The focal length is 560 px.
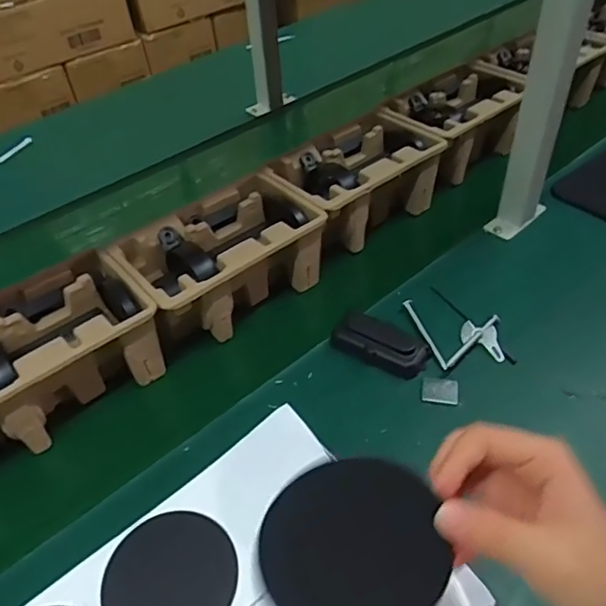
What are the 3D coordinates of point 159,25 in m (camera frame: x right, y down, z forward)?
(-0.467, -0.903, 1.814)

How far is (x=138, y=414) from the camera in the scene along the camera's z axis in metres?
0.634

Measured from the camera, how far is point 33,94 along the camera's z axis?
1.639 metres

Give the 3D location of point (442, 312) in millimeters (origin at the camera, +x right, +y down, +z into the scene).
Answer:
(168, 11, 669)

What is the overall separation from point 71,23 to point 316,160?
1262mm

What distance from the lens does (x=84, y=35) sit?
1.675 m

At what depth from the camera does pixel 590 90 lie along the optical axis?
1.054 metres

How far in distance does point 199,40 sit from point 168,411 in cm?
164.0

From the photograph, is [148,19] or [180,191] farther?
[180,191]

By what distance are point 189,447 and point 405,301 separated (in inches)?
11.94

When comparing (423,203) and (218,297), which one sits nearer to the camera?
(218,297)

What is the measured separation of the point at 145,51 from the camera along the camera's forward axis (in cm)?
182.5

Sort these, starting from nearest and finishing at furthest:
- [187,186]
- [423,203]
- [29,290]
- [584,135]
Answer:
[29,290] < [423,203] < [584,135] < [187,186]

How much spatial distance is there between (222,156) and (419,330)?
158.5 centimetres

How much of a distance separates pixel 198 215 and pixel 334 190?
0.175 metres

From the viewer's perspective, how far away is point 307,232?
64.9 centimetres

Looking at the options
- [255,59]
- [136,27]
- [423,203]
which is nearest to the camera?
[423,203]

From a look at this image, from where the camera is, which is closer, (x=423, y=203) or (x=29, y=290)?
(x=29, y=290)

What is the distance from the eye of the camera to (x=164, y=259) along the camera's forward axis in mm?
671

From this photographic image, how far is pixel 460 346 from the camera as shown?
0.629 meters

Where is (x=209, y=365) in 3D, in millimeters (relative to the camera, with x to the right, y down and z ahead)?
(-112, 76, 670)

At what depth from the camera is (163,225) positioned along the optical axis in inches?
26.23

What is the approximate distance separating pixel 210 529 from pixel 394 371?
0.268m
